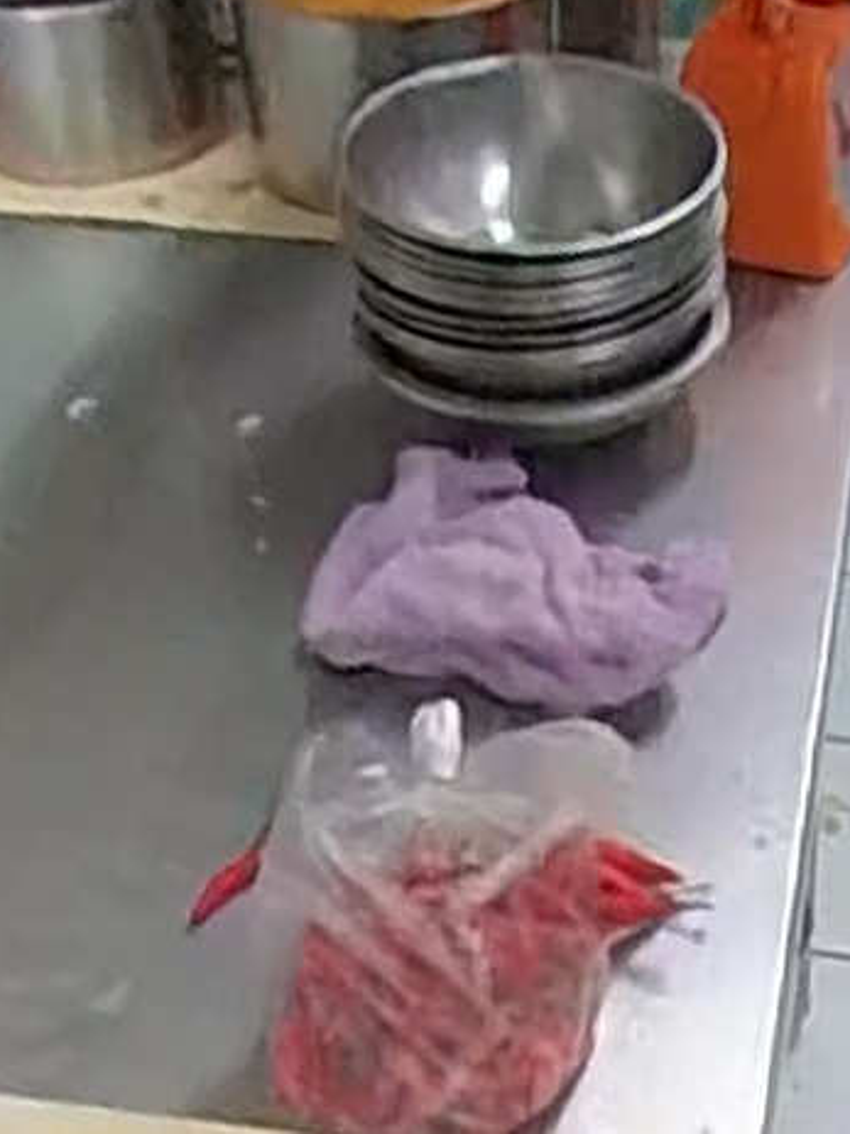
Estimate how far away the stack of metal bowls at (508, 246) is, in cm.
90.5
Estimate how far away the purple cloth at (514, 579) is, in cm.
78.6
